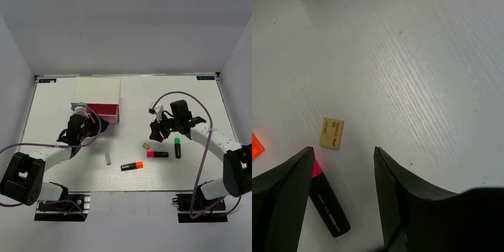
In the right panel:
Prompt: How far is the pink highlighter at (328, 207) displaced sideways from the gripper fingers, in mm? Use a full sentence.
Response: Seen from the wrist camera, the pink highlighter at (328, 207) is offset from the fingertips by 20 mm left.

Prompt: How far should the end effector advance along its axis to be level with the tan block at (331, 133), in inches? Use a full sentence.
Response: Counting only the direction the gripper points, the tan block at (331, 133) is ahead of the jaw tips by 2.3 in.

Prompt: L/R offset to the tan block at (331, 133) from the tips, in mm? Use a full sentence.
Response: The left/right gap between the gripper fingers and the tan block at (331, 133) measures 17 mm left.

